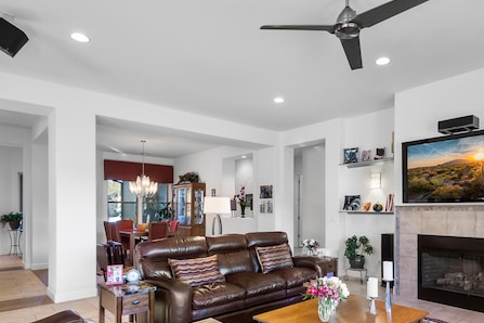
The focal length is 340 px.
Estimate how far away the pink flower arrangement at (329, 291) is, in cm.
250.2
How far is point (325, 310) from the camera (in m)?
2.47
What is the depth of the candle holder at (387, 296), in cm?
282.2
